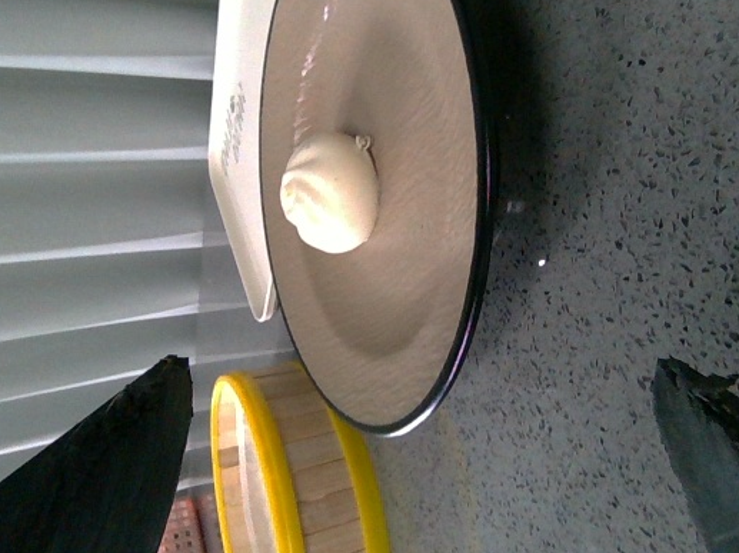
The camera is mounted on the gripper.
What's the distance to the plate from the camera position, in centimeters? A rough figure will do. About 25 cm
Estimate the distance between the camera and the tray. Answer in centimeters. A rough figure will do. About 59 cm
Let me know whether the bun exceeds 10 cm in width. Nope
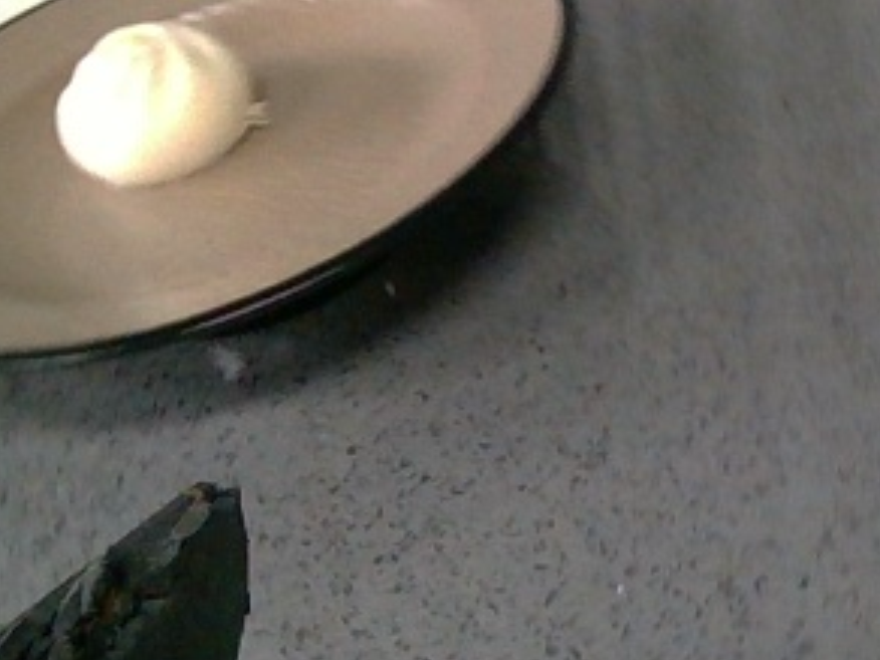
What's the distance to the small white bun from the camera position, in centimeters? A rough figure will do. About 35 cm
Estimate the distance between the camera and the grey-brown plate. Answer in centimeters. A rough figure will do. About 38 cm
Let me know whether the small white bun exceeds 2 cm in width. Yep
